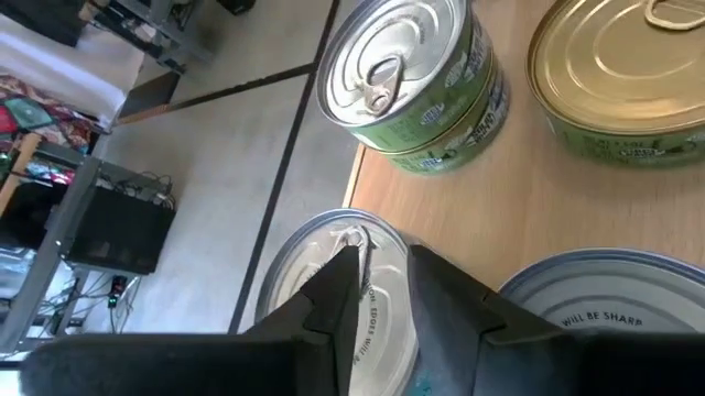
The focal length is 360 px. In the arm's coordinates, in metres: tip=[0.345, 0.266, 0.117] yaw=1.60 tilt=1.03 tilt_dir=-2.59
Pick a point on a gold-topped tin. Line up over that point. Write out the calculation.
Gold-topped tin: at (627, 66)
Where the gripper would land: (490, 305)
Offset right in the image ≈ 0.078 m
Offset up in the image ≈ 0.071 m
Image right, in the arm's axes = (cos(yaw), sin(yaw)) = (cos(1.60), sin(1.60)) = (-0.029, 1.000)
Image up, in the arm's axes = (-sin(yaw), cos(yaw)) = (-1.000, -0.029)
Move = offset right × image right + offset up × image up = 0.078 × (-0.029, 1.000) + 0.071 × (-1.000, -0.029) = (-0.073, 0.076) m
Goal = tip + move = (0.345, 0.266) + (-0.073, 0.076) = (0.272, 0.342) m
Distance to move = √((-0.073)² + 0.076²) = 0.105 m
Lined up before the move (within 0.02 m)? 0.105 ≥ 0.02, so no
